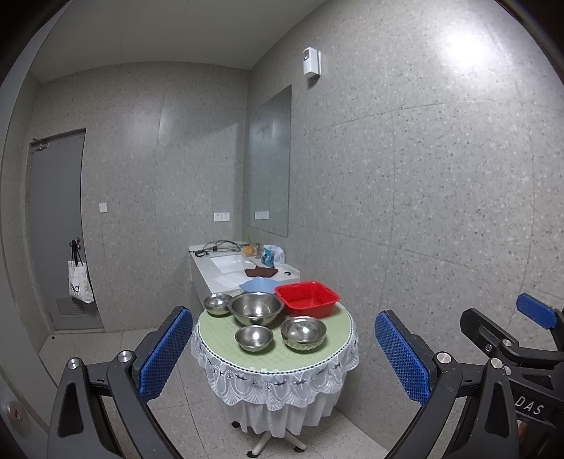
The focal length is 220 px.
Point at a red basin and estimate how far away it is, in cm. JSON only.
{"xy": [307, 298], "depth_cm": 97.4}
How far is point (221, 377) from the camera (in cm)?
55.3
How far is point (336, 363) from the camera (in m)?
0.584
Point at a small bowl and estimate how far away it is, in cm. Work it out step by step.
Location: (218, 304)
Edge pixels: (203, 305), (228, 305)
Size in the image = 228 - 203 = 25 px
True size ≈ 9.8 cm
Distance = focal length × true size / size in the image = 220 × 9.8 / 25 = 86.2 cm
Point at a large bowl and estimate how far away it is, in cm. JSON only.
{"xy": [256, 308], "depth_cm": 81.6}
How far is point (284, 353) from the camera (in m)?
0.607
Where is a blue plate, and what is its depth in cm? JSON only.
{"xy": [258, 284], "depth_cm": 103.7}
